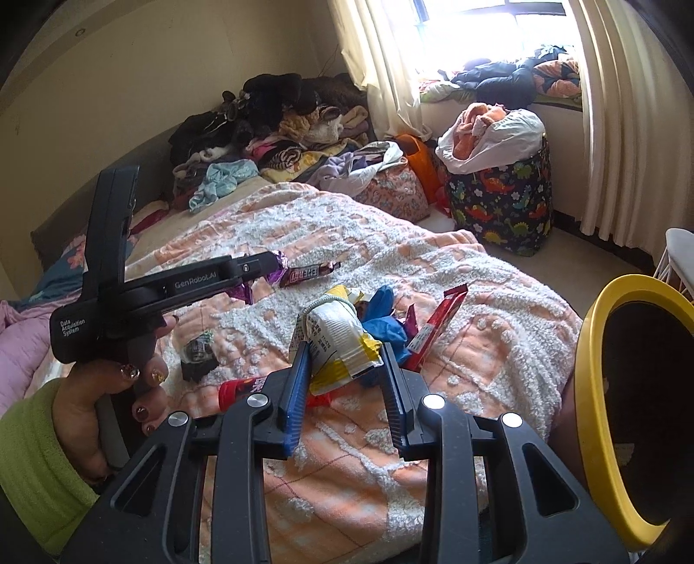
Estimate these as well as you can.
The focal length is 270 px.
### From the camera's point of view, which is nearer: the blue glove at 384,319 or the dinosaur-print hamper at 503,204?
The blue glove.

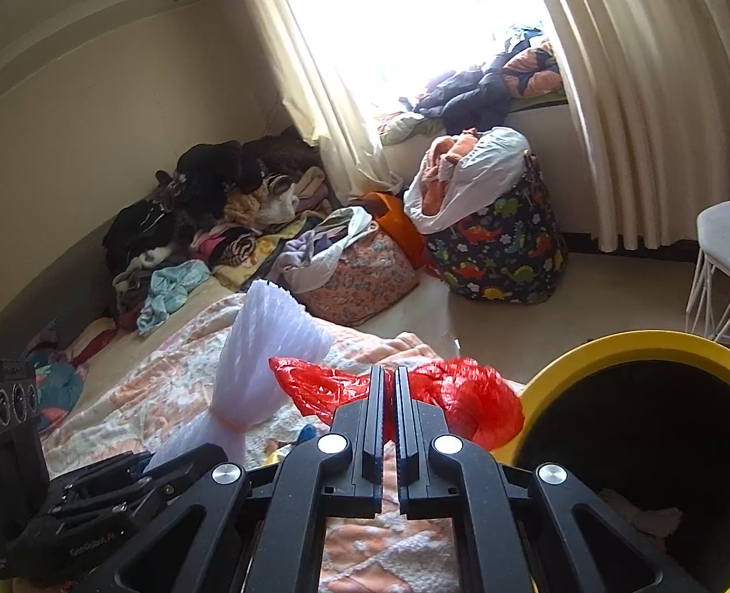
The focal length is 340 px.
### From the camera's point of view, which is nearer: the point at 349,523 or the crumpled red plastic bag at 462,390?
The crumpled red plastic bag at 462,390.

